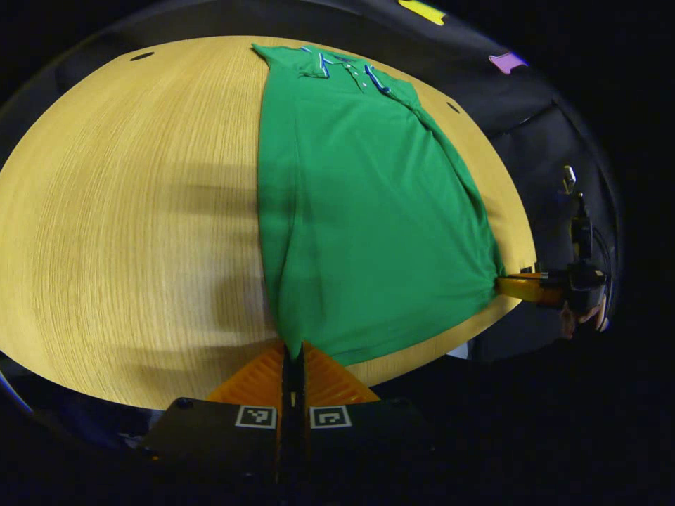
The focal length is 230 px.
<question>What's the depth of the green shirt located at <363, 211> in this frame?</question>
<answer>181mm, roughly.</answer>
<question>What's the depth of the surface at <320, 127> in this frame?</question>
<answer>189mm, roughly.</answer>
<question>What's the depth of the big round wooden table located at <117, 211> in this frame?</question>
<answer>95mm, roughly.</answer>
